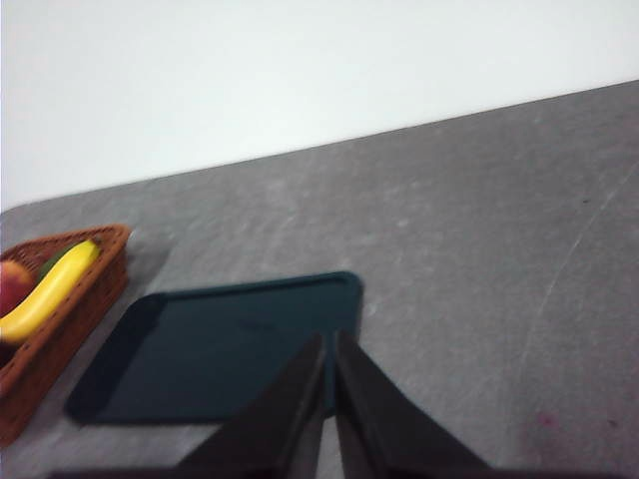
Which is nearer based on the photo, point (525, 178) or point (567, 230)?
point (567, 230)

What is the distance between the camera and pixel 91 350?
0.478 metres

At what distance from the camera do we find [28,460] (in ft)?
1.243

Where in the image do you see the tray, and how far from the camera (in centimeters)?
[221,349], 42.0 centimeters

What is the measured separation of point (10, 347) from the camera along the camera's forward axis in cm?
46.7

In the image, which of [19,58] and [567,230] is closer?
[567,230]

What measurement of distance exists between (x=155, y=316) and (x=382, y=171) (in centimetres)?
34.5

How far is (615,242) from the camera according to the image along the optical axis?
0.397 meters

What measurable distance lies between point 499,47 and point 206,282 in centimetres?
50.2

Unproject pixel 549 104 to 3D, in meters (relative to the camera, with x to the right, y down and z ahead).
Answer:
(0.318, -0.192, 0.649)

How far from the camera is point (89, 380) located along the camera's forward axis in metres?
0.432

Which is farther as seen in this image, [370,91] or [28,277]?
[370,91]

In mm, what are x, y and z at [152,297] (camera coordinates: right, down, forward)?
(-200, 68, 515)

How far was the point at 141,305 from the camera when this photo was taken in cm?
51.1

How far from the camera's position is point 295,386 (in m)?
0.090

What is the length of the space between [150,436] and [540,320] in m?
0.325

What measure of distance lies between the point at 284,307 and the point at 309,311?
0.030m

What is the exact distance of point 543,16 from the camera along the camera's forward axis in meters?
0.594
